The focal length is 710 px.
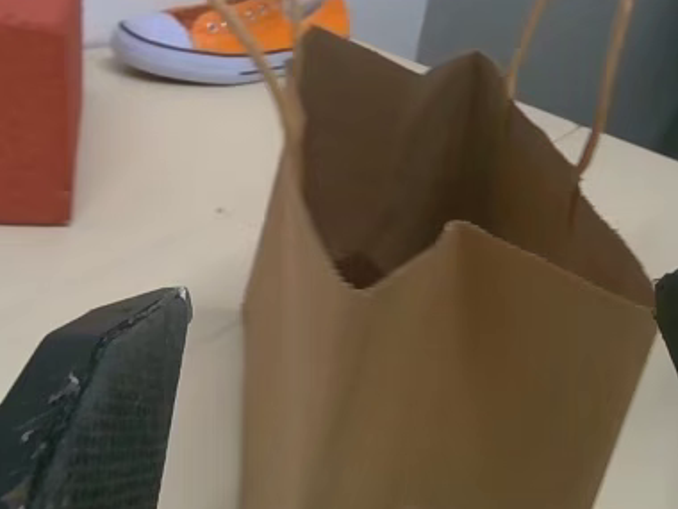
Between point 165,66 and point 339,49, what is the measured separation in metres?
0.332

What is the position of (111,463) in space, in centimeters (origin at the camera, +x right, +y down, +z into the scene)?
(-2.3, 2.1, 7.3)

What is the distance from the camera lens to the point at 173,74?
22.99 inches

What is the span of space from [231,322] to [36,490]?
292mm

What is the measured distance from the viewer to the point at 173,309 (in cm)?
9.7

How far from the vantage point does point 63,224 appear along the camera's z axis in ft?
1.334

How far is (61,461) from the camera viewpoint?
6.3 centimetres

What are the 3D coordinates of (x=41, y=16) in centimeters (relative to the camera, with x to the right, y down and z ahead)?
(-15.3, -12.3, 37.2)

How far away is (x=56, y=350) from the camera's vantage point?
2.98 inches

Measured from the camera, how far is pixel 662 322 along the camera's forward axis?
10.0cm

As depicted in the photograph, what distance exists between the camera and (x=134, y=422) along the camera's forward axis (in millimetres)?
80

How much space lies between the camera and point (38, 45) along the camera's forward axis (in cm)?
36.9

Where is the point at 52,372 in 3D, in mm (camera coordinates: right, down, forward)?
(-28, 12, 72)

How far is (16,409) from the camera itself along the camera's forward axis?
2.69 inches
